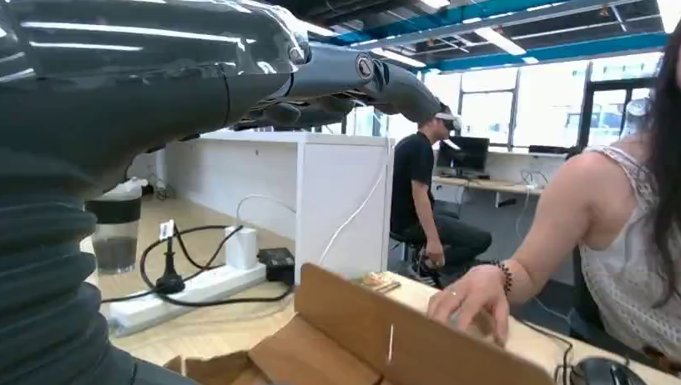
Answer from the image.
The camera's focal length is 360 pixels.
Which of the point at x=363, y=367 and the point at x=466, y=252 is at the greater distance from the camera?
Answer: the point at x=466, y=252
hey which is further back, the point at x=404, y=172 or the point at x=307, y=358
Answer: the point at x=404, y=172
Please tell me the depth of the point at x=269, y=355 as seen from the camera.
Answer: ~270 mm
